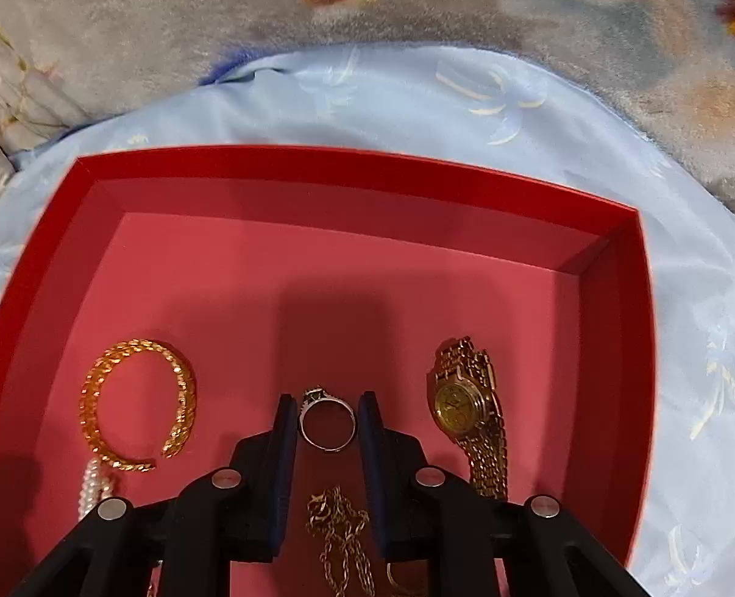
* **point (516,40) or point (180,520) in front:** Point (180,520).
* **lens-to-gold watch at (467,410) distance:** 11.9 centimeters.
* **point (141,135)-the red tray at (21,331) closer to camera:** The red tray at (21,331).
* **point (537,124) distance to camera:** 14.3 centimeters.
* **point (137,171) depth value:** 14.2 centimeters.
